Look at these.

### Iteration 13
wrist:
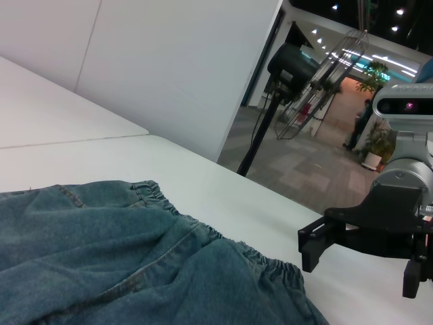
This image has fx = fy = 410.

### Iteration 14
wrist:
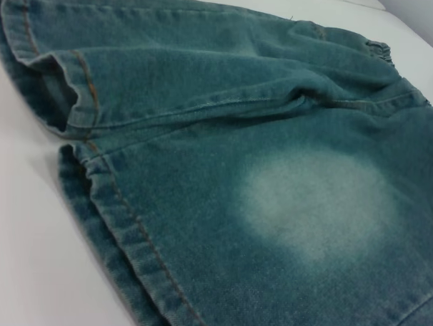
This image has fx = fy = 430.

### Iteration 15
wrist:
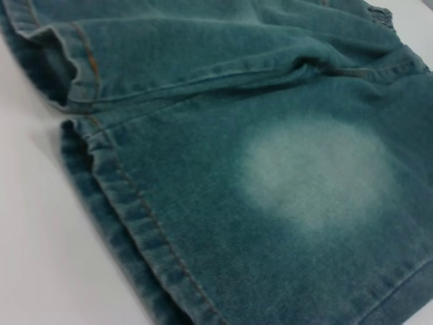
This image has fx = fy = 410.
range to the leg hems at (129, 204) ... 8.3 inches
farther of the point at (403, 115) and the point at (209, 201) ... The point at (403, 115)
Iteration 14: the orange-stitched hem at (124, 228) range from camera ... 8.6 inches
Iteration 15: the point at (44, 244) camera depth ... 7.2 inches
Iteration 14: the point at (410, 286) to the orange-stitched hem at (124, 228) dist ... 7.8 inches
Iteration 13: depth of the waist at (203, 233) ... 16.7 inches
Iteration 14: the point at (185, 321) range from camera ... 7.9 inches
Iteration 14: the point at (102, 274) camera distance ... 7.9 inches
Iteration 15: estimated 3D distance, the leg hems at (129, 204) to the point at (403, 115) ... 12.5 inches
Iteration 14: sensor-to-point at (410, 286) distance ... 11.6 inches
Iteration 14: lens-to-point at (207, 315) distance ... 8.1 inches
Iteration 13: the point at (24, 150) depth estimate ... 21.3 inches
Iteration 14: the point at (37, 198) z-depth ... 8.4 inches
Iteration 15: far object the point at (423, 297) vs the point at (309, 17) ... The point at (309, 17)
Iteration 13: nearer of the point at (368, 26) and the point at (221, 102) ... The point at (221, 102)
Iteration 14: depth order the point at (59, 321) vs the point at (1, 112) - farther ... The point at (1, 112)
